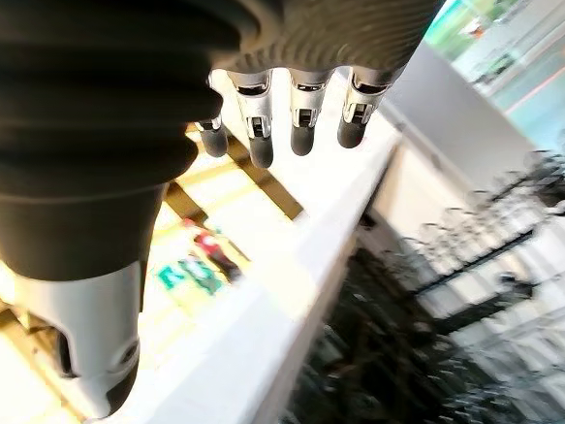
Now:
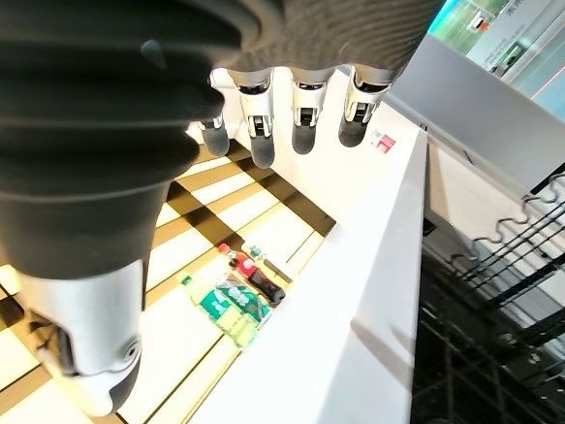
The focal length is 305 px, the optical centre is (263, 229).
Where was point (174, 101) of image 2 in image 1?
on the gripper
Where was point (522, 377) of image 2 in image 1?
[428, 360]
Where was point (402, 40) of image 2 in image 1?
on the gripper
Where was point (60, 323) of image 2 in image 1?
on the gripper
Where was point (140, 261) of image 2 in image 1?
on the gripper
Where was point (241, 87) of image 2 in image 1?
on the gripper
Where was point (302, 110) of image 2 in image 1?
on the gripper
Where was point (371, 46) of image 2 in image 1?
on the gripper
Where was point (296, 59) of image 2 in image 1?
on the gripper
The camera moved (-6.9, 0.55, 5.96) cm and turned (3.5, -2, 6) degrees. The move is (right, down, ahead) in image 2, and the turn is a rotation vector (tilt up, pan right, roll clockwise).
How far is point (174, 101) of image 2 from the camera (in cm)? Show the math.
In image 1: it moves with the camera, so can't triangulate
Depth ~ 6.1 cm
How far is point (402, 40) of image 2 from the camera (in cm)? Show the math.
In image 1: it moves with the camera, so can't triangulate
Depth ~ 8.7 cm
